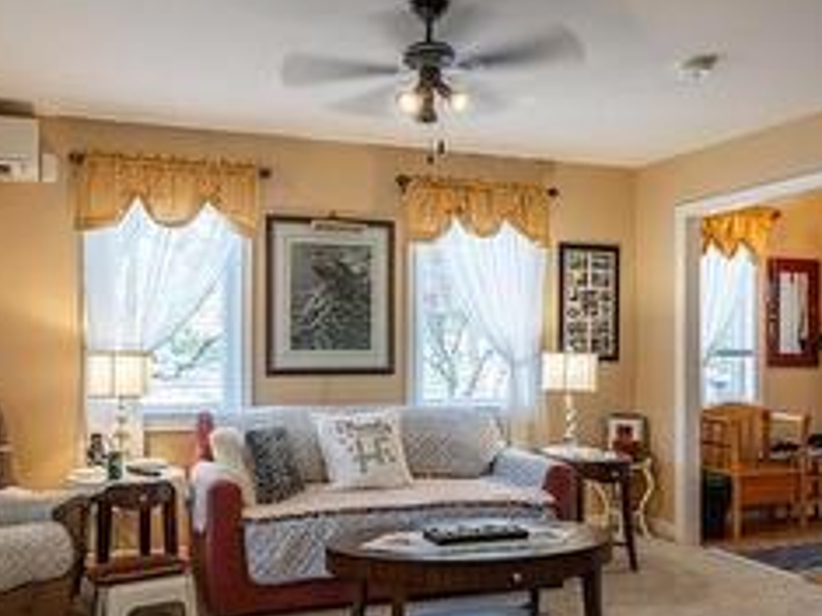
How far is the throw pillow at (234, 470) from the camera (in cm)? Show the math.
Endpoints: (228, 426), (247, 507)
True size ≈ 39.6 cm
Size in pixels = √((247 − 228)² + (507 − 426)²) = 83 px
Focal length ≈ 850 px
Distance = focal length × true size / size in pixels = 850 × 39.6 / 83 = 405.5 cm
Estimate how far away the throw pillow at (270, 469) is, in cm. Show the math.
Endpoints: (265, 426), (282, 501)
True size ≈ 37.2 cm
Size in pixels = √((282 − 265)² + (501 − 426)²) = 77 px
Distance = focal length × true size / size in pixels = 850 × 37.2 / 77 = 410.6 cm
